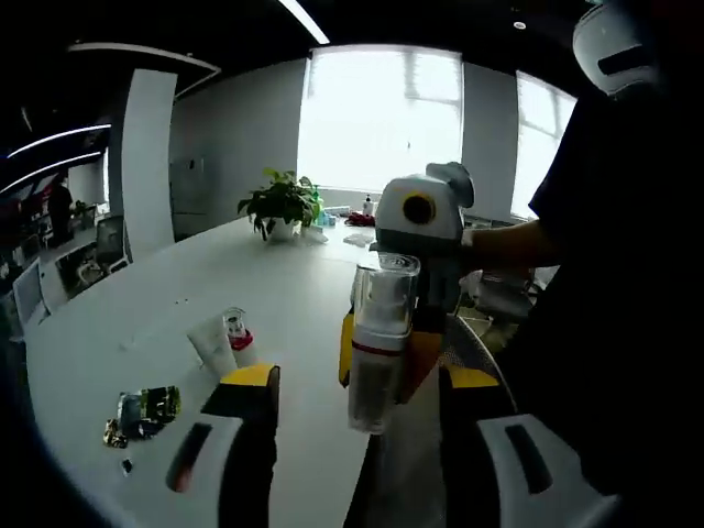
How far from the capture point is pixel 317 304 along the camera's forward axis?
0.63m

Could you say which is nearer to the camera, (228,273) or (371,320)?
(371,320)

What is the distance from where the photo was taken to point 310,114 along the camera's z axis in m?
2.19

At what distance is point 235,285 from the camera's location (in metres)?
0.67

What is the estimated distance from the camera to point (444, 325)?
0.15 metres

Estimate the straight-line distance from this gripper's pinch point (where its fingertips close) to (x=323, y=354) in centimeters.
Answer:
36.4

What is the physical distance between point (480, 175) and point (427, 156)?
0.59m

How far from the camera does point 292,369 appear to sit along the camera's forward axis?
40.8 centimetres

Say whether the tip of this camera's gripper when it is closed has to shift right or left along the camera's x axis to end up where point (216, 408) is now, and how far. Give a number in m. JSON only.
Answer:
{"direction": "left", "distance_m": 0.052}

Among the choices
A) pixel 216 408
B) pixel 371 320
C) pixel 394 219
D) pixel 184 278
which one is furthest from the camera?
pixel 184 278

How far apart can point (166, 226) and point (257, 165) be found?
144.9 centimetres

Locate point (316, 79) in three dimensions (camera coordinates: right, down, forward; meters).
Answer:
(-0.459, -2.104, 2.007)

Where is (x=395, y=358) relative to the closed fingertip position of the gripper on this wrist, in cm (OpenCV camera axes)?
(2.1, -0.6, -2.2)

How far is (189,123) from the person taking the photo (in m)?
2.36

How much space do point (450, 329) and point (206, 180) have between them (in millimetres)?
3500

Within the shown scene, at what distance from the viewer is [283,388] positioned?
0.36 meters

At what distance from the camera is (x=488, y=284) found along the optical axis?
1596 millimetres

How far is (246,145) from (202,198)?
107.0 centimetres

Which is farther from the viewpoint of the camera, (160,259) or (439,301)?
(160,259)

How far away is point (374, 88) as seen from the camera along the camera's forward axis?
1948 millimetres

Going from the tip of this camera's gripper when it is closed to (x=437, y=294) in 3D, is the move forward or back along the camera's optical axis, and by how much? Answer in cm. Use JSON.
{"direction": "forward", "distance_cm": 4.3}

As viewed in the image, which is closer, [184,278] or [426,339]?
[426,339]

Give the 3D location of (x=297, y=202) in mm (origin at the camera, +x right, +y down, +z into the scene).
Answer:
(-267, -277, 1008)

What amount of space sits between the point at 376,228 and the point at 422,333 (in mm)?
107

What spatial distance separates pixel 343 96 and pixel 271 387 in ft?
8.91

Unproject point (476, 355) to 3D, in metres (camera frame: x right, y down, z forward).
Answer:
(0.149, 0.114, 0.243)

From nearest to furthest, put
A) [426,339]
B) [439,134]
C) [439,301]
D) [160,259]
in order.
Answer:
[426,339], [439,301], [160,259], [439,134]
